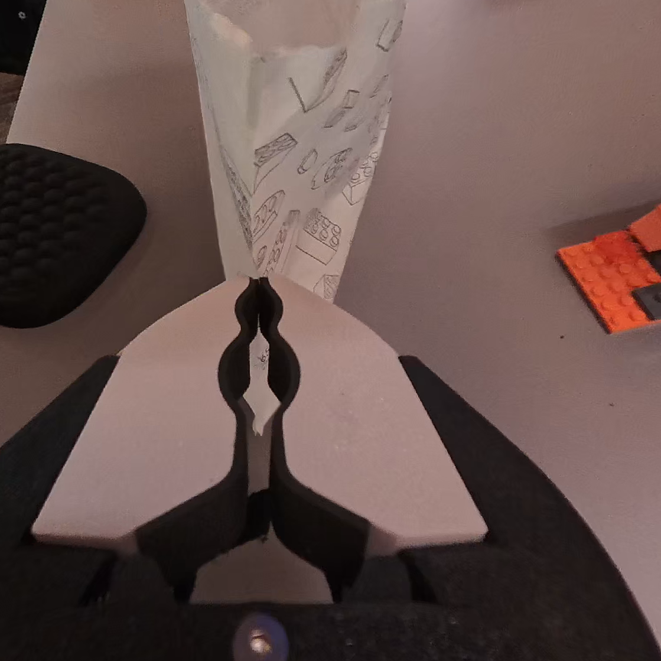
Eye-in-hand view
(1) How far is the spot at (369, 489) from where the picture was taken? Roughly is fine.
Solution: about 7 centimetres
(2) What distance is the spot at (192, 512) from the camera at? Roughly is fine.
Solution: about 7 centimetres
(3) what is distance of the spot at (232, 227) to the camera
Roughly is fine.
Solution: about 12 centimetres
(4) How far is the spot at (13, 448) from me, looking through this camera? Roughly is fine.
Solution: about 7 centimetres
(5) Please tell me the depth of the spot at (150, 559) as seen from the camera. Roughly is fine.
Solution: about 6 centimetres
